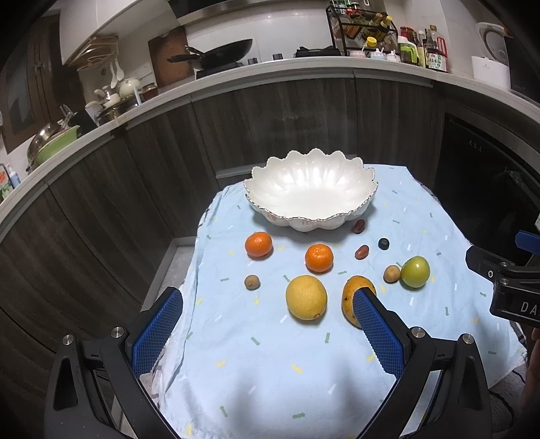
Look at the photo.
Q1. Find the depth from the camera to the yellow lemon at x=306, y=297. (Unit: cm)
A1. about 24.0 cm

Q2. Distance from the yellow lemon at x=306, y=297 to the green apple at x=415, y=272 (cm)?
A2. about 16.5 cm

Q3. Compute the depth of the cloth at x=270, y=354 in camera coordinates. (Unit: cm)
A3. about 23.3 cm

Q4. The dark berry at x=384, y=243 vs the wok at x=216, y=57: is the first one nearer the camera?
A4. yes

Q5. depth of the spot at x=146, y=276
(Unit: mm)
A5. about 841 mm

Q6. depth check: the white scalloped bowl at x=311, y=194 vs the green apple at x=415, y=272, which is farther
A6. the white scalloped bowl

